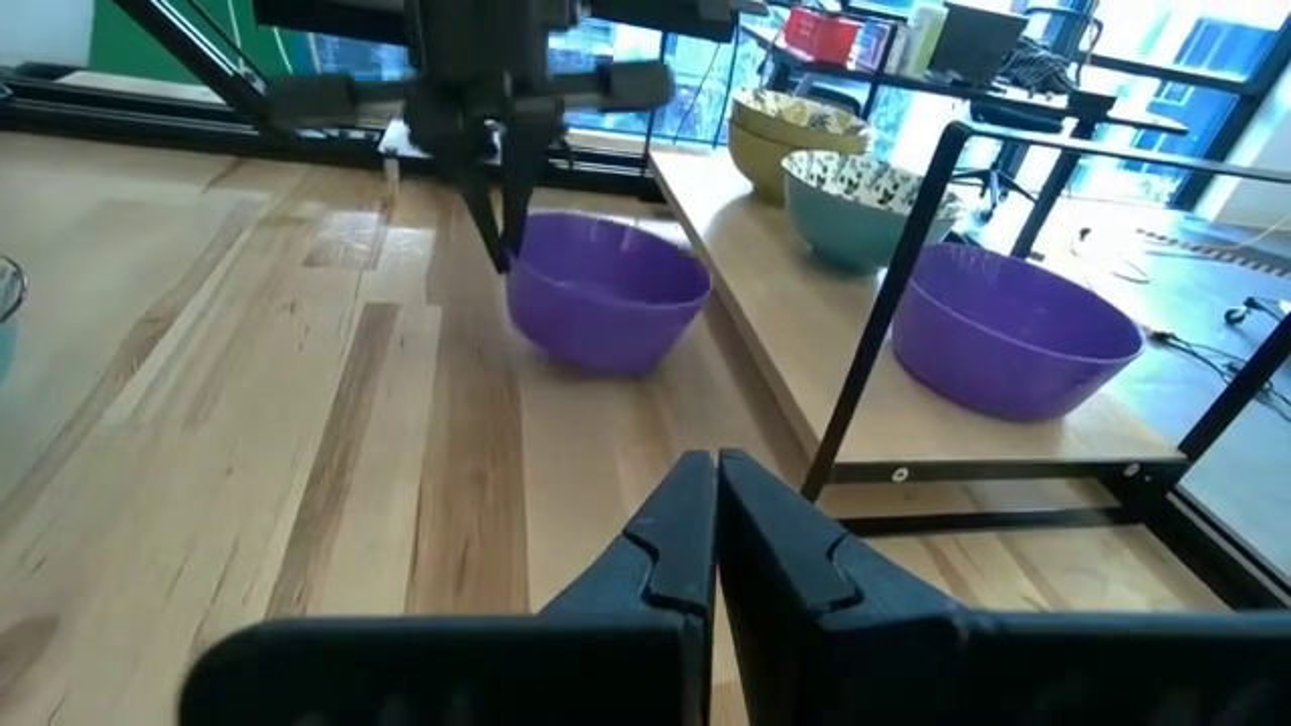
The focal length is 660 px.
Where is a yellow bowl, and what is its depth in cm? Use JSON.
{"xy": [840, 134], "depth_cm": 47.5}
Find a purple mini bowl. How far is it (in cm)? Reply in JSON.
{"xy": [620, 263], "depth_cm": 41.6}
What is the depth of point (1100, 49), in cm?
346.7
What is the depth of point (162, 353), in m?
0.32
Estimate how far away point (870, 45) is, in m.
2.11
